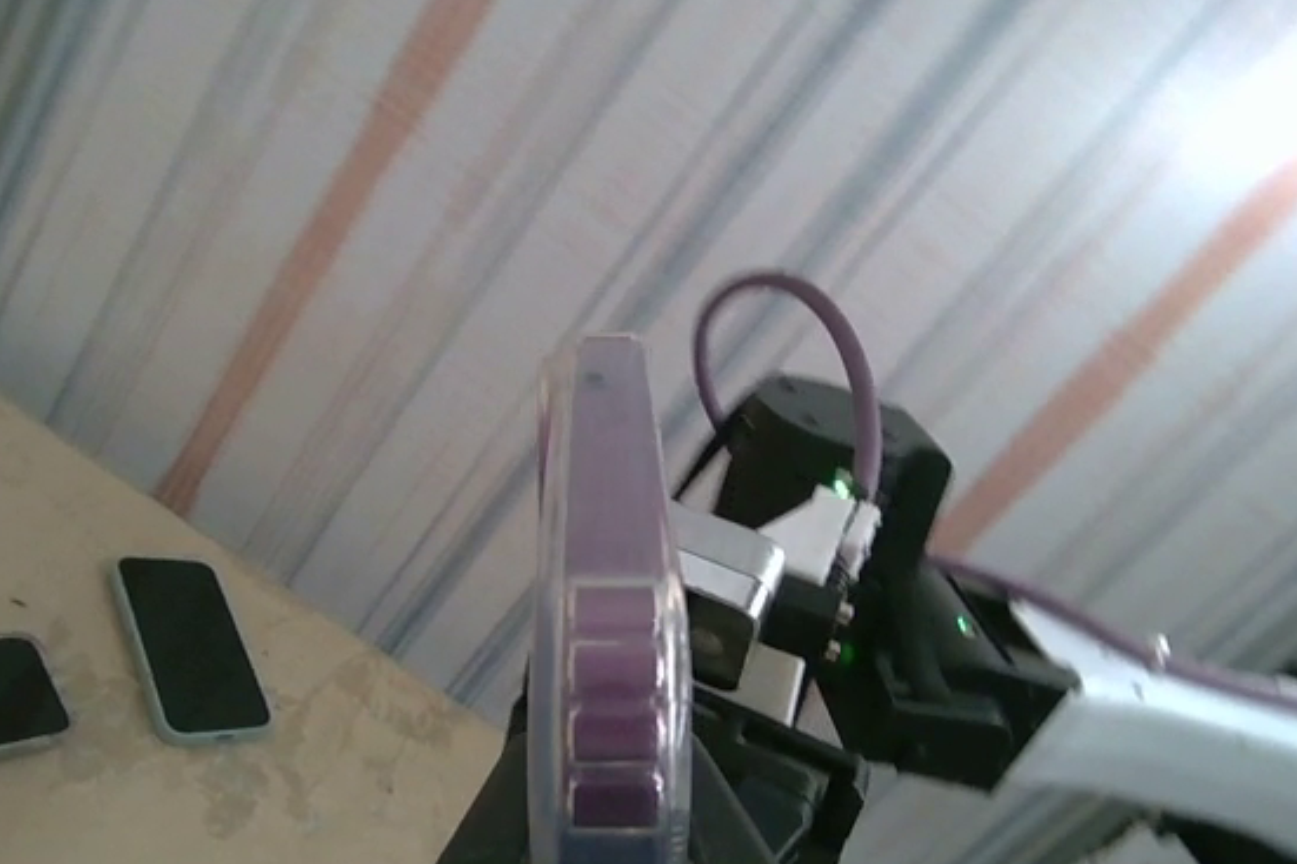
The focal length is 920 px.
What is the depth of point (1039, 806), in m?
0.776
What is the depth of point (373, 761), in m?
0.630
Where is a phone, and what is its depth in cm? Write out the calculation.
Position in the image: (201, 683)
Endpoints: (137, 662), (239, 631)
Span in pixels = √((239 - 137)² + (662 - 631)²) = 107 px
Physical span ≈ 7.2 cm
Distance = focal length · physical span / span in pixels = 920 · 7.2 / 107 = 61.9 cm
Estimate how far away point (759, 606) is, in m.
0.210
